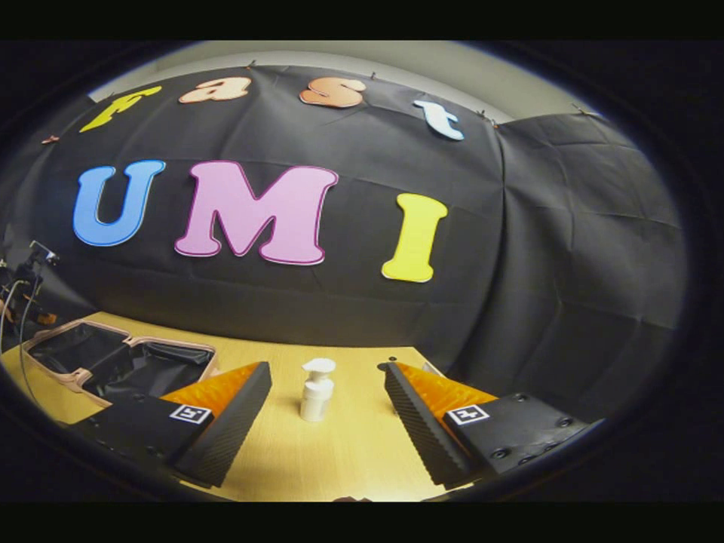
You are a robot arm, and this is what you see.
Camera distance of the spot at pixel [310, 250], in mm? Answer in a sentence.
In this image, the depth of the spot at pixel [310, 250] is roughly 518 millimeters.

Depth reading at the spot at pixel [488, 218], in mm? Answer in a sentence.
In camera coordinates, the spot at pixel [488, 218] has a depth of 682 millimeters.

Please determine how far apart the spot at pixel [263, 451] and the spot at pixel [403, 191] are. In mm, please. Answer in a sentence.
The 3D distance between the spot at pixel [263, 451] and the spot at pixel [403, 191] comes to 690 millimeters.

